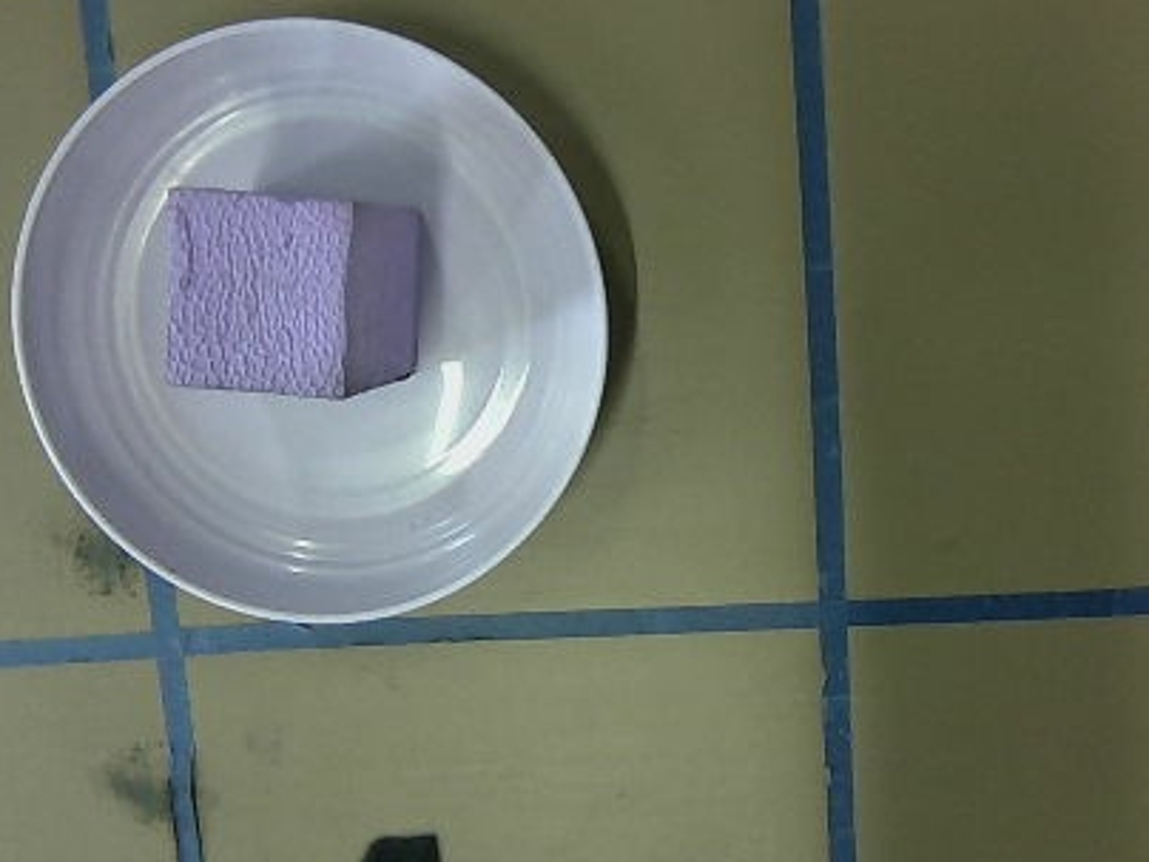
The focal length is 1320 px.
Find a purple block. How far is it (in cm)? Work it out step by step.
Pixel: (291, 291)
Edge pixels: (171, 286), (415, 306)
Span in pixels = √((415 − 171)² + (306 − 286)²) = 245 px
Real span ≈ 7.7 cm
Distance from the camera = focal length × real span ÷ span in pixels = 1320 × 7.7 ÷ 245 = 41.5 cm
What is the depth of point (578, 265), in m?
0.43
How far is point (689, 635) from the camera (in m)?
0.47
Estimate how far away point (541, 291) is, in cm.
44.6
